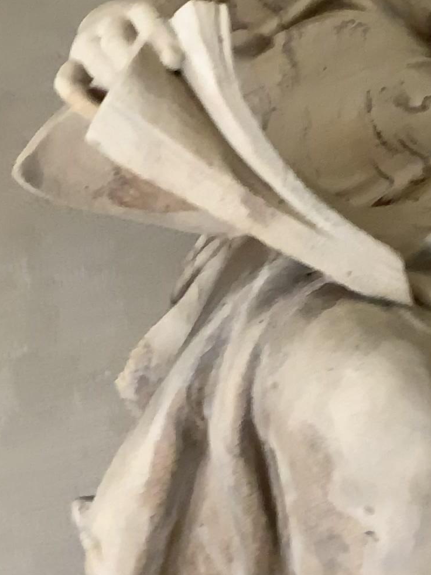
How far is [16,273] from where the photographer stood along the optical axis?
7.60ft

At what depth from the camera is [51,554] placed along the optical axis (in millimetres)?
2089

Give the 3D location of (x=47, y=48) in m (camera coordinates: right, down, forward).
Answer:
(-0.47, -0.67, 2.63)

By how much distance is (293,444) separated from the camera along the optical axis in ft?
3.84

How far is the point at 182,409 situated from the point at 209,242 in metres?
0.42

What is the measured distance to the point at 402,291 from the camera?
1.25 metres

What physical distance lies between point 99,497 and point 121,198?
1.48 feet

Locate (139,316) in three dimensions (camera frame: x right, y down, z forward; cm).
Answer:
(-19, 7, 241)

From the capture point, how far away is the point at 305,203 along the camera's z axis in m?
1.26

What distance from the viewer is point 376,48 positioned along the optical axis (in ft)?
6.65

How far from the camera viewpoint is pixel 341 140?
1877 mm

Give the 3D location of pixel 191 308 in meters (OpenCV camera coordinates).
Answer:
(-0.04, 0.04, 1.70)

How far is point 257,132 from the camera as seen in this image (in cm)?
123

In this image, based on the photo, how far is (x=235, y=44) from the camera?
2.14 metres
